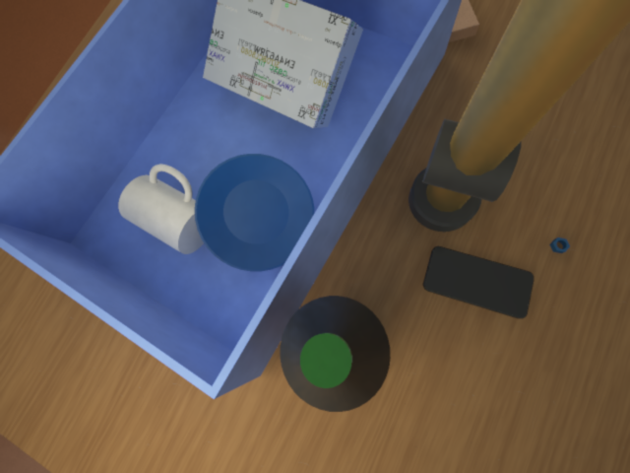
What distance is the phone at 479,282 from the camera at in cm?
~49.3 centimetres

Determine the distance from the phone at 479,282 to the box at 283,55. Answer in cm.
~43.4 centimetres

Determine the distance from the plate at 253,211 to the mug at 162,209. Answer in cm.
~12.7 centimetres

